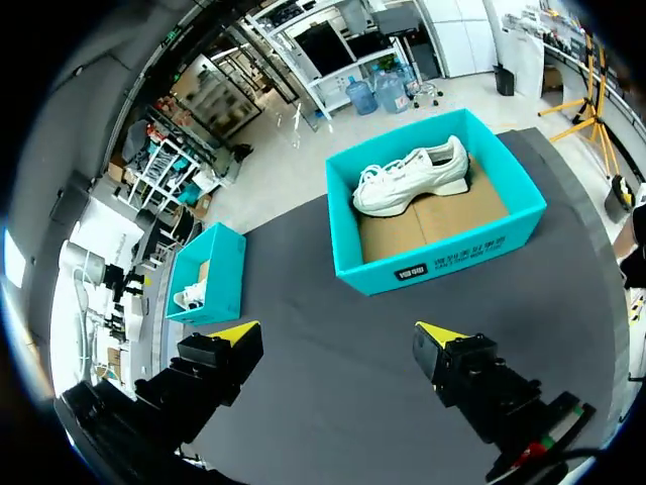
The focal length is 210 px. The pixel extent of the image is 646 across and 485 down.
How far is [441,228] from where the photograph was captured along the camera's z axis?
0.419 m

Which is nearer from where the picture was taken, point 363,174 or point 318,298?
point 363,174

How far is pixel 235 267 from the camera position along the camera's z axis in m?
0.648

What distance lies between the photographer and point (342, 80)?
7.389ft

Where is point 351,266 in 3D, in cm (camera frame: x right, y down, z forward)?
(2.4, 3.3, 39.4)

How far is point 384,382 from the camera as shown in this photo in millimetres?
348

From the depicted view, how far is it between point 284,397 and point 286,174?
224.2 centimetres

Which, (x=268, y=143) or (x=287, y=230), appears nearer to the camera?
(x=287, y=230)

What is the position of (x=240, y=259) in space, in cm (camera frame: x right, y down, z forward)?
(-34.2, 3.7, 68.2)

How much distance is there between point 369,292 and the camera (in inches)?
16.52

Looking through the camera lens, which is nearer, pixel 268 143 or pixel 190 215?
pixel 190 215

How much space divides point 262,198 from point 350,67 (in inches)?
72.59

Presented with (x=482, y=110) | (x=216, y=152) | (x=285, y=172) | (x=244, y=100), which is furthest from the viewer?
(x=244, y=100)

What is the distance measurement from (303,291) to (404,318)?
0.260 metres

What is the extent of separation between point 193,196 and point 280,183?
222.6 centimetres

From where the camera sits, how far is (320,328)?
460 millimetres

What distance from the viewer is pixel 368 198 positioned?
464 mm

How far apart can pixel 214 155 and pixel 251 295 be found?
3.060 m

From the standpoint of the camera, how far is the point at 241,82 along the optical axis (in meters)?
3.676

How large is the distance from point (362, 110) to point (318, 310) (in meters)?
2.336

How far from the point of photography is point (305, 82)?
1.927 metres

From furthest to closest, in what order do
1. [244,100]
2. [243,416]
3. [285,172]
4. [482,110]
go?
[244,100] > [285,172] > [482,110] > [243,416]

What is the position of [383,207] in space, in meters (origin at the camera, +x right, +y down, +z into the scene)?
(0.099, -0.092, 0.467)
